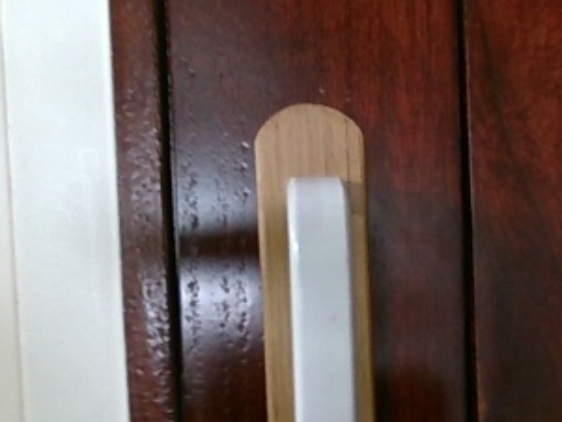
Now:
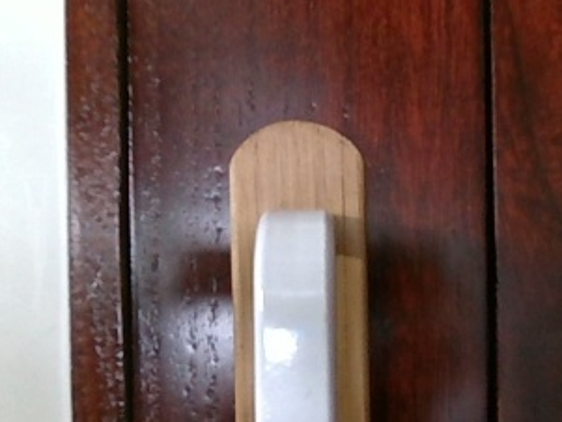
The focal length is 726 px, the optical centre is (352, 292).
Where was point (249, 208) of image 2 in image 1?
[272, 176]
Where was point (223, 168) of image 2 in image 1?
[248, 144]
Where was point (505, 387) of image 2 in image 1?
[480, 317]
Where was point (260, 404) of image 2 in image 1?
[294, 328]
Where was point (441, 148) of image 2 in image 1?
[426, 123]
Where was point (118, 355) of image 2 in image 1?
[163, 299]
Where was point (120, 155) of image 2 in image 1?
[161, 132]
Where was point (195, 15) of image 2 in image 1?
[220, 14]
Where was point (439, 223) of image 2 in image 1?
[425, 184]
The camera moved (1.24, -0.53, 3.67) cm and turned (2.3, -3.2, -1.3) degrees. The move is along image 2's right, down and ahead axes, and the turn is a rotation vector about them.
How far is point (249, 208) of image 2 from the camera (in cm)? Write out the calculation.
Match in image 1: (272, 176)
Lens distortion: small
With the camera's turn undone = (272, 176) rotated by (-2.3, 3.2, 1.3) degrees = (315, 205)
Disparity in x = 315 - 249 = 66 px
Pixels from centre = 315 - 352 = -37 px
Depth = (focal length * move right - pixels from centre * move ahead) / disparity = (726 * 1.24 - (-37) * 3.67) / 66 = (900.24 - (-135.79)) / 66 = 1036.03 / 66 = 15.7 cm
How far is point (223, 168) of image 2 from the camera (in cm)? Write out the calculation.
Match in image 1: (248, 144)
Lens distortion: small
With the camera's turn undone = (248, 144) rotated by (-2.3, 3.2, 1.3) degrees = (293, 173)
Disparity in x = 293 - 223 = 70 px
Pixels from centre = 293 - 352 = -59 px
Depth = (focal length * move right - pixels from centre * move ahead) / disparity = (726 * 1.24 - (-59) * 3.67) / 70 = (900.24 - (-216.53)) / 70 = 1116.77 / 70 = 16.0 cm
